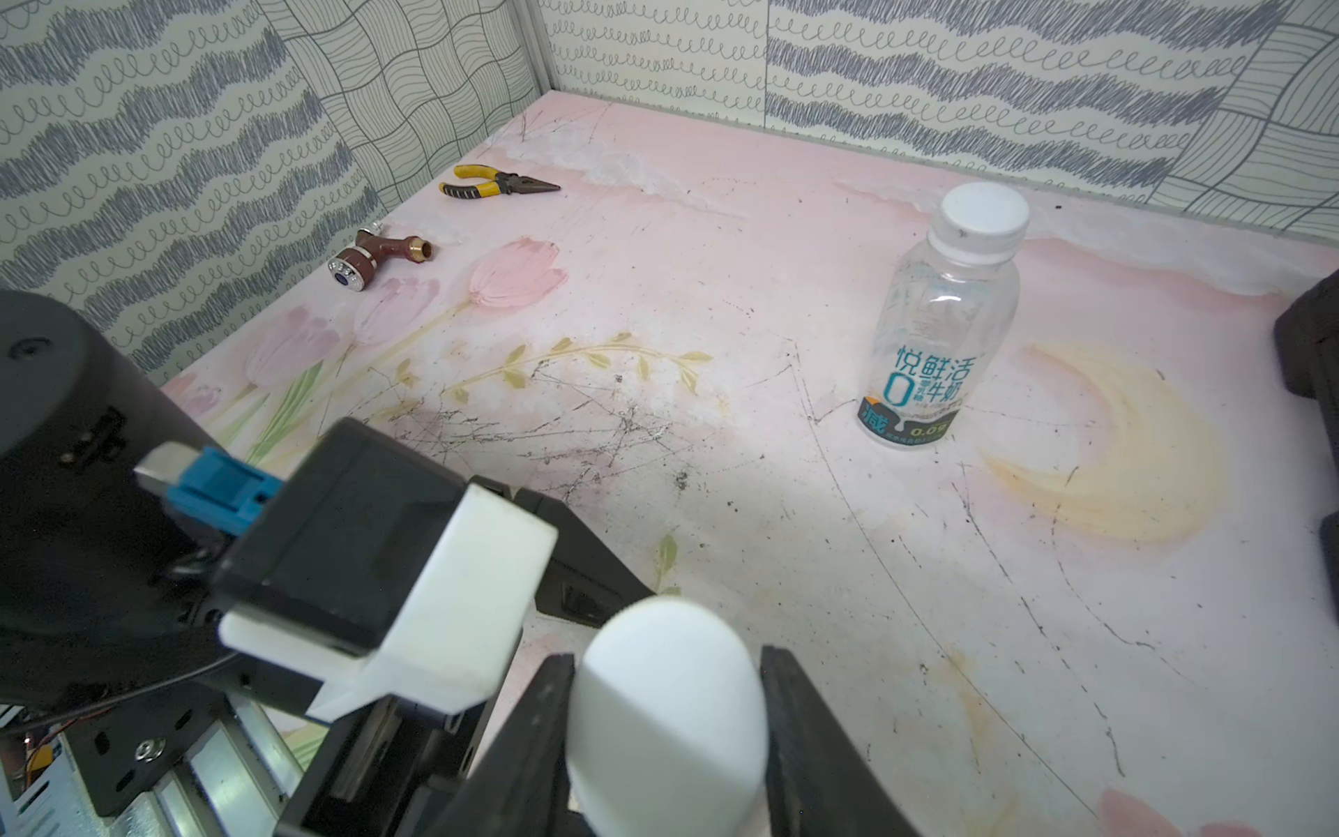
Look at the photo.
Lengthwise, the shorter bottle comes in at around 6.2 inches.
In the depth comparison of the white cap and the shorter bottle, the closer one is the white cap.
